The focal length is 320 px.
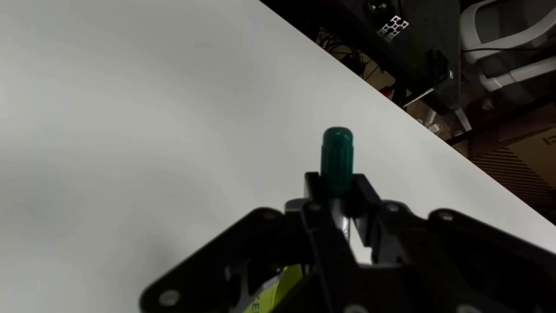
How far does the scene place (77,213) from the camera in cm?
24.2

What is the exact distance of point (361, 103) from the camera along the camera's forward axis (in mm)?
466

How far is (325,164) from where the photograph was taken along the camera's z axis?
160 millimetres

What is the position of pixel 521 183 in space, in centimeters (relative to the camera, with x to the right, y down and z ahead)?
(150.1, 15.9, 198.3)

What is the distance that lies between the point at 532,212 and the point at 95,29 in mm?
751

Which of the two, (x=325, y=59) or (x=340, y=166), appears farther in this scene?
(x=325, y=59)

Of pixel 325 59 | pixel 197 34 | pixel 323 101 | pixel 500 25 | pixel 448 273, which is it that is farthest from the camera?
pixel 500 25

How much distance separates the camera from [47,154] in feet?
0.814

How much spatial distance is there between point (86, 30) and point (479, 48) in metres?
1.738

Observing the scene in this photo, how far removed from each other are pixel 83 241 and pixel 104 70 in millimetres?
156

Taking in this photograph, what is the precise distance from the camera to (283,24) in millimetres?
447

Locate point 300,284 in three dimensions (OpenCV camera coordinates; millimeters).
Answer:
(6, 36, 91)

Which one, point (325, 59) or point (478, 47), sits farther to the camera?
point (478, 47)

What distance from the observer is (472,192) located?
0.525m

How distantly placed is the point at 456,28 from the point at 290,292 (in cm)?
77.9

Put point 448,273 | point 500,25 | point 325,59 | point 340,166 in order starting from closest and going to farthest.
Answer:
point 448,273, point 340,166, point 325,59, point 500,25

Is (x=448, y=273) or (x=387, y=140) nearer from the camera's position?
(x=448, y=273)

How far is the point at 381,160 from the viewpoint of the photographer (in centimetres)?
44.1

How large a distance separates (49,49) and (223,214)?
0.211 m

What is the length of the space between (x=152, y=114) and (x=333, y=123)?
0.226 m

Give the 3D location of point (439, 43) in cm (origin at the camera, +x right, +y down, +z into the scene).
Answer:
(30.8, -22.2, 61.6)

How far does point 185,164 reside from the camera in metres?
0.299

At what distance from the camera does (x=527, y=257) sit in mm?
98
